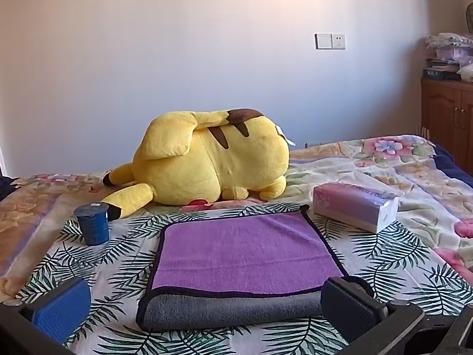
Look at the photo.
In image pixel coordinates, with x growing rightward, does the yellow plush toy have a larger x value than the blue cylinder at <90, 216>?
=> yes
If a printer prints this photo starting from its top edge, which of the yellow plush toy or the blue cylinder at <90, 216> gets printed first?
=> the yellow plush toy
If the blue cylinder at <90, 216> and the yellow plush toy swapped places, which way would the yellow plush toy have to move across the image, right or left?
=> left
